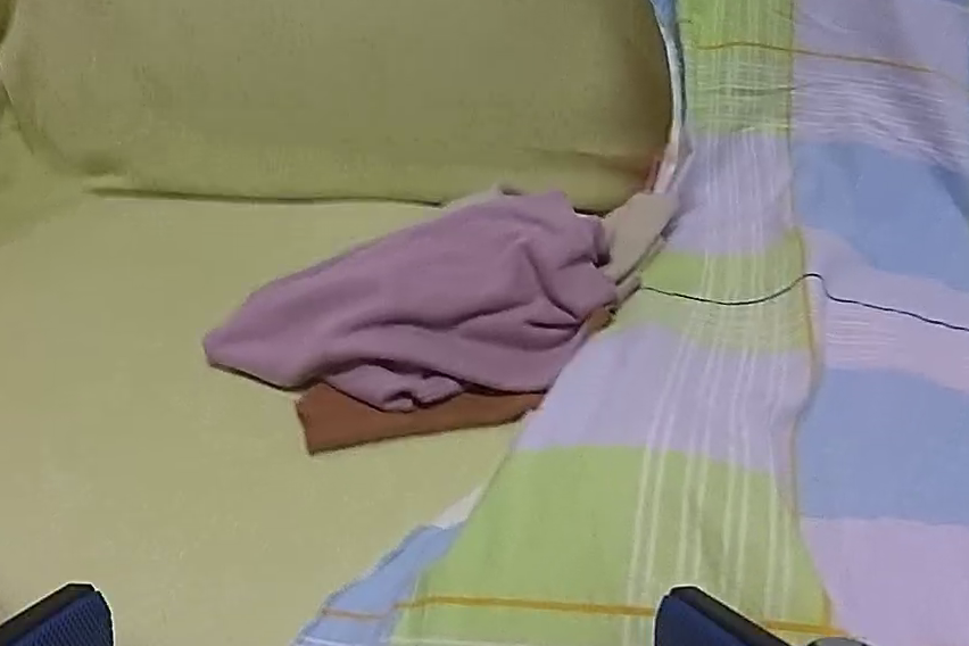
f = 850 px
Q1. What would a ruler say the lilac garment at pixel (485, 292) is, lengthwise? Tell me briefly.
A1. End to end, the lilac garment at pixel (485, 292) spans about 0.262 m.

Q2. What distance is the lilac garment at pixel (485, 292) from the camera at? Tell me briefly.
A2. The distance from the camera to the lilac garment at pixel (485, 292) is 0.508 m.

